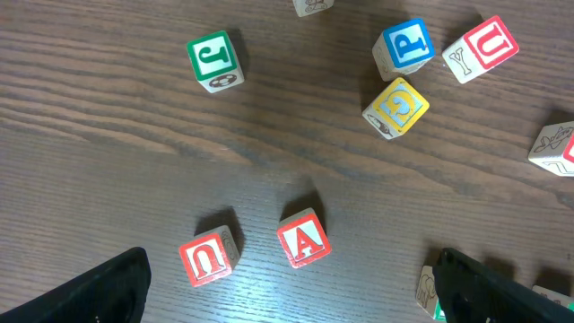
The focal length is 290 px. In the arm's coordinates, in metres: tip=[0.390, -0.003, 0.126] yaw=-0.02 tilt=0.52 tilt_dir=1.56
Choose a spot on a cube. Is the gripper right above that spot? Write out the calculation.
Cube: at (301, 241)
Where the gripper would land: (287, 219)
Error right in the picture: about 0.009 m
Error up in the picture: about -0.015 m
Picture right, in the arm's axes = (cos(yaw), sin(yaw)) = (cos(-0.02), sin(-0.02)) = (1.000, -0.020)
Picture up, in the arm's axes = (-sin(yaw), cos(yaw)) = (0.020, 1.000)
Move = error right * picture right + error up * picture up = 0.009 * (1.000, -0.020) + (-0.015) * (0.020, 1.000) = (0.009, -0.015) m
Goal = tip + move = (0.390, -0.003) + (0.009, -0.015) = (0.399, -0.018) m
Distance to move = sqrt(0.009^2 + (-0.015)^2) = 0.017 m
Lined up (within 0.02 m)? 0.017 < 0.02, so yes
